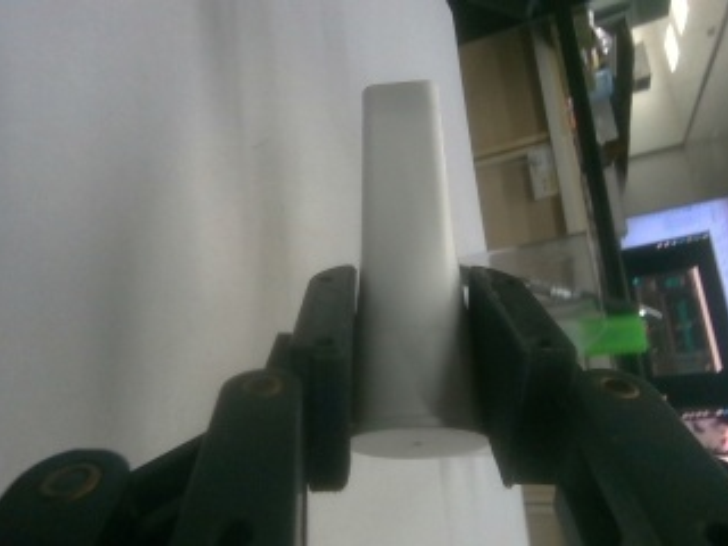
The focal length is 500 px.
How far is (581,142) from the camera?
3.817ft

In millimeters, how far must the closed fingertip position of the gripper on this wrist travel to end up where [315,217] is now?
108

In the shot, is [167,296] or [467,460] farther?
[467,460]

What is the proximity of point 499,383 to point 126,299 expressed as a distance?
0.095 metres

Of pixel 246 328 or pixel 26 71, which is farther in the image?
pixel 246 328

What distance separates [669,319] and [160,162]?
5.874 feet

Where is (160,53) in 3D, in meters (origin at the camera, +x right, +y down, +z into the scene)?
(-0.061, -0.065, 0.147)

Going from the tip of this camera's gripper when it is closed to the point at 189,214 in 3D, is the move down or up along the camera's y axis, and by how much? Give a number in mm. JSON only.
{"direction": "up", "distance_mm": 24}

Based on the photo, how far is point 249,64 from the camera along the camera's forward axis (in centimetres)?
18.7

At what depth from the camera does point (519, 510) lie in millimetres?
446

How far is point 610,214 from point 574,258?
0.929 metres

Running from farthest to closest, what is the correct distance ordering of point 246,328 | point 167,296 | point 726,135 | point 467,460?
point 726,135, point 467,460, point 246,328, point 167,296

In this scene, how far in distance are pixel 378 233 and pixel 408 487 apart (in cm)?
19.4

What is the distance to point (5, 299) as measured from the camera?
98mm

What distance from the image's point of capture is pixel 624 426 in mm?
52

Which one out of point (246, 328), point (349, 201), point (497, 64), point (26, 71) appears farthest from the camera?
point (497, 64)

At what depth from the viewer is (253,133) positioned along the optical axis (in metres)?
0.183

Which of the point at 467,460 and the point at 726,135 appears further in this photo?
the point at 726,135

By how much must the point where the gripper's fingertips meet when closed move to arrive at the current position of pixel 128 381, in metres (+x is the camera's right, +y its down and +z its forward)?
(-0.066, 0.019, 0.006)

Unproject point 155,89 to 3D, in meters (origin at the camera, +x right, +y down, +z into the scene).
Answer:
(-0.060, -0.053, 0.143)

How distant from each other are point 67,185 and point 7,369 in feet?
0.140

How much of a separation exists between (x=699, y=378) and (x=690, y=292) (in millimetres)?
272

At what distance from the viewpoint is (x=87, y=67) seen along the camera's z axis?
0.406 ft

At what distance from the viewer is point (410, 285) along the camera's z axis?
8.4 cm

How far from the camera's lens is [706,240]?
4.990 feet

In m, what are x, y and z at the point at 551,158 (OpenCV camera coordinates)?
(0.602, -0.369, 1.579)

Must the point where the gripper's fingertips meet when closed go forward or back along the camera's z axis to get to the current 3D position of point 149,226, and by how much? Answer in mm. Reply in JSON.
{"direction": "forward", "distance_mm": 20}
